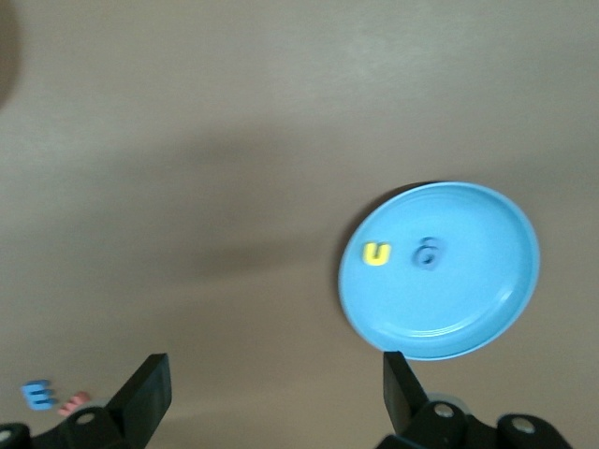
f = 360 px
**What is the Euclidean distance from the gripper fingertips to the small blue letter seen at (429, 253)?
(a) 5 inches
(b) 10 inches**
b

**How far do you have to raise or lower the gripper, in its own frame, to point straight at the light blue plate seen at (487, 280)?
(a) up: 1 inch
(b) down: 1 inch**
b

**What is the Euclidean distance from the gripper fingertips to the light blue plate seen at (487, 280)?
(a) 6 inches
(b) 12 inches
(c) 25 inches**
b

